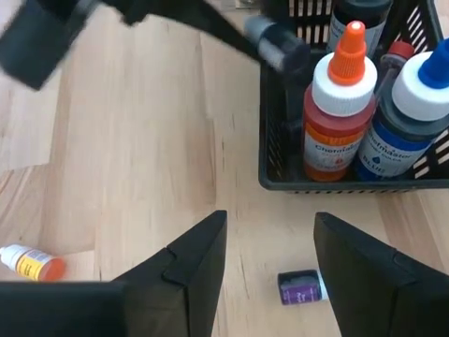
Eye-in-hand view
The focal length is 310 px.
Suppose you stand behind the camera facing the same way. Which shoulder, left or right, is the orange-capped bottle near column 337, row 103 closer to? right
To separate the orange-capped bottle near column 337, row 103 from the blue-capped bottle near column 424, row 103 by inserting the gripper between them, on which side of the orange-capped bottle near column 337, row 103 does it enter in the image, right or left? right
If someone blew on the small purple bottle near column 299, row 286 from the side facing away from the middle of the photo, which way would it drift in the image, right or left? left
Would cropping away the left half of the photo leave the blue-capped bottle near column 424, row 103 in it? yes
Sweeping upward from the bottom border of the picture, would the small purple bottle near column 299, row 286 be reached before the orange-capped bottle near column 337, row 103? yes
